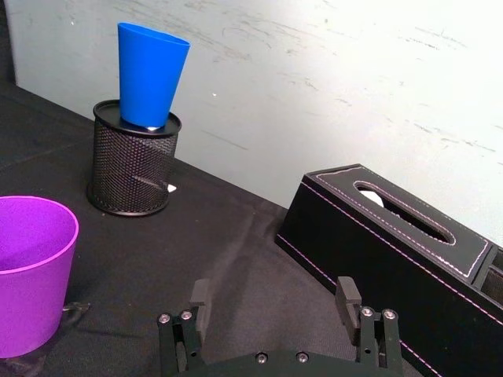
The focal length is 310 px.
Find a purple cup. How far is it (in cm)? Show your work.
Location: (39, 229)
Endpoints: (39, 198), (39, 346)
Size in the image = 346 - 198 = 148 px
Actual size ≈ 9.3 cm
Distance = focal length × actual size / size in the image = 310 × 9.3 / 148 = 19.5 cm
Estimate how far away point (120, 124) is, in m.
0.28
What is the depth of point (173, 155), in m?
0.33
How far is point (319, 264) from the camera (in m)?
0.33
